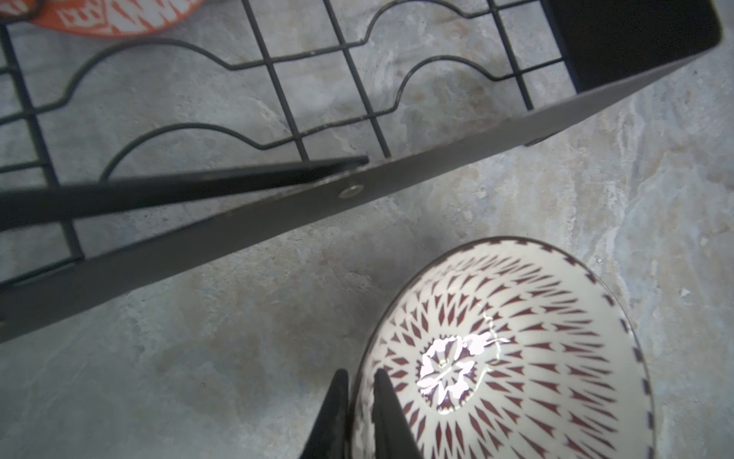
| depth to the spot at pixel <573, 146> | 174 mm. |
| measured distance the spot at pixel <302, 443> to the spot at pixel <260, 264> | 83 mm. |
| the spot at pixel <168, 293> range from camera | 119 mm. |
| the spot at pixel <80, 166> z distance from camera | 114 mm. |
